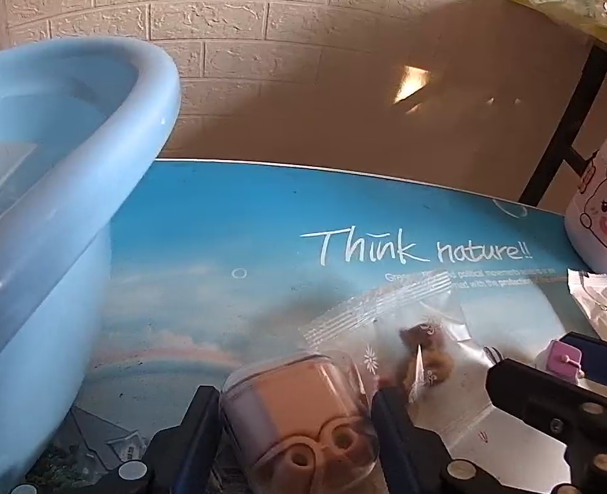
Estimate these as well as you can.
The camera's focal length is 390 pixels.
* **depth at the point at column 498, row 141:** 72 cm
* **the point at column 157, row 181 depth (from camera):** 22 cm
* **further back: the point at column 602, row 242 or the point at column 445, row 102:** The point at column 445, row 102
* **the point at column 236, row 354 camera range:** 14 cm
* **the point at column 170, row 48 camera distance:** 58 cm
